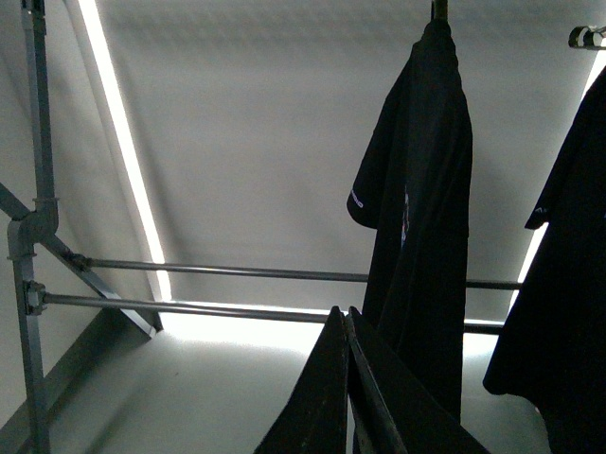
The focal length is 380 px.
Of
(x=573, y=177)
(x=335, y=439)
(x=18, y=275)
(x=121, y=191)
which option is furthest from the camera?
(x=121, y=191)

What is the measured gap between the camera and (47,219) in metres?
1.019

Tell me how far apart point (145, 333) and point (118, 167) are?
30.37 inches

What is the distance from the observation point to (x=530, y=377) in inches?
33.05

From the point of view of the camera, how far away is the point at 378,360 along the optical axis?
76mm

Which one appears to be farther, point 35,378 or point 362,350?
point 35,378

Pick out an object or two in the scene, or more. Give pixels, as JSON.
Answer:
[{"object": "hanging T-shirt", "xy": [421, 189]}]

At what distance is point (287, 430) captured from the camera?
0.197 ft

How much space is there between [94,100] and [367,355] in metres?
1.393

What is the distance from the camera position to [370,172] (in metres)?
0.688

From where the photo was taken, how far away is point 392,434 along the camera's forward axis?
6.1 cm

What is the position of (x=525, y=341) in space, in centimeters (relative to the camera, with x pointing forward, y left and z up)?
(80.8, -48.1, -23.8)

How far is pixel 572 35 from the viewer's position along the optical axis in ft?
1.899

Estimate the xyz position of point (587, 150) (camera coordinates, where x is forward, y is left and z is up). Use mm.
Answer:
(638, -486, 139)

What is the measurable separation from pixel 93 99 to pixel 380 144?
101.4cm

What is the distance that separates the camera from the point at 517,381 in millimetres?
860

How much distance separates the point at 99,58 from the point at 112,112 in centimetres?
16.3

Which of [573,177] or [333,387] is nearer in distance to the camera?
[333,387]
